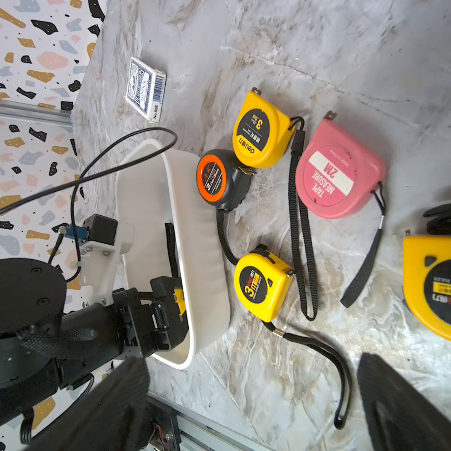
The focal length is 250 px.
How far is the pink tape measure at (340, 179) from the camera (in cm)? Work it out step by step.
True size ~ 5.9 cm
Endpoints: (307, 146), (365, 204)
Apparent size = sqrt((365 - 307)**2 + (204 - 146)**2) = 82 px
Distance from the camera = focal length * true size / apparent size = 250 * 5.9 / 82 = 18.0 cm
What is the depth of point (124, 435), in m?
0.081
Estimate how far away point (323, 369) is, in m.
0.228
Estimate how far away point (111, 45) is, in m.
0.497
